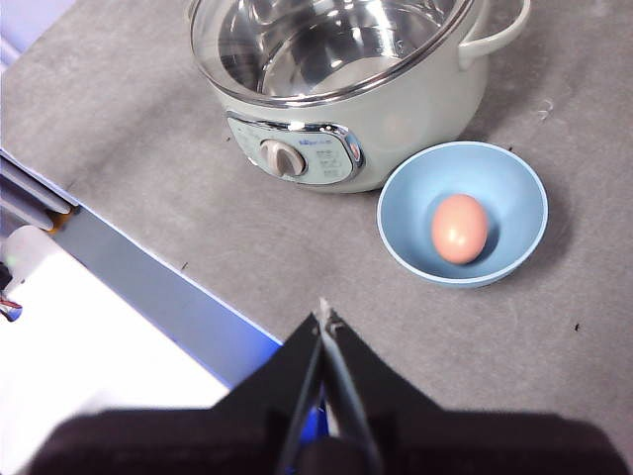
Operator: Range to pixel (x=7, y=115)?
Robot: 66.0 cm.
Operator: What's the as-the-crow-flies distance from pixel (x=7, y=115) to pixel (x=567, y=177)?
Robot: 74.1 cm.
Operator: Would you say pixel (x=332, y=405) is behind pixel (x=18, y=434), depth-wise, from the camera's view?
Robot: No.
